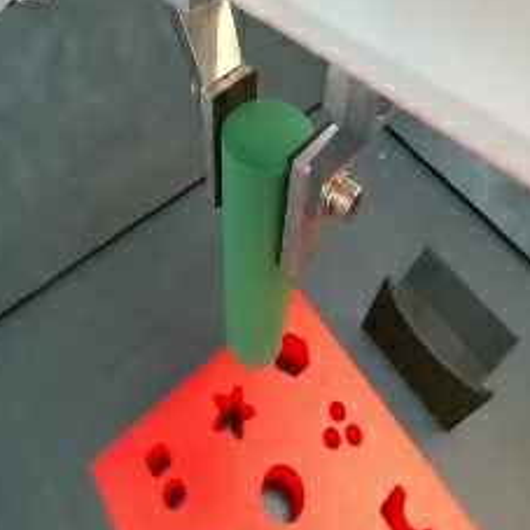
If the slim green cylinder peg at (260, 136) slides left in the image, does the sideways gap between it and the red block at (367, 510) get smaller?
no
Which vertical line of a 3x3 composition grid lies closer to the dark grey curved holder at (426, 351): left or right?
right
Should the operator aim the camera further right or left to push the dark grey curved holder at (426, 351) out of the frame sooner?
left
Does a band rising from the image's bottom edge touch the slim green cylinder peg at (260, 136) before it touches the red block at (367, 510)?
no
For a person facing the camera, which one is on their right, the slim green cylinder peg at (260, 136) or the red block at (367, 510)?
the slim green cylinder peg
